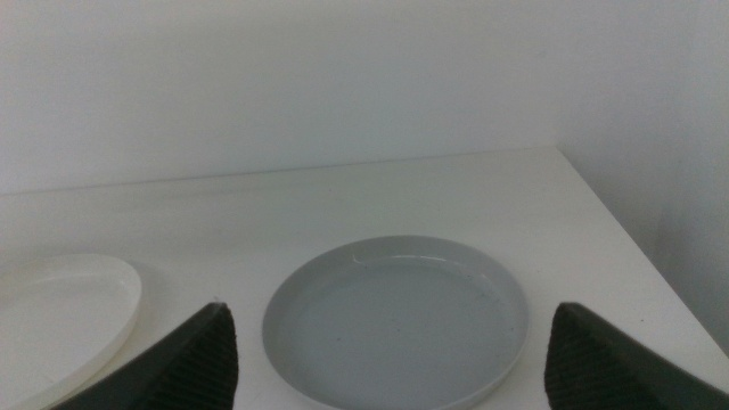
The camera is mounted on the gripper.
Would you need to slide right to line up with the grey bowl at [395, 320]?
Yes.
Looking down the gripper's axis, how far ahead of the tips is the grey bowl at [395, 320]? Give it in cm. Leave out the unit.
22.3
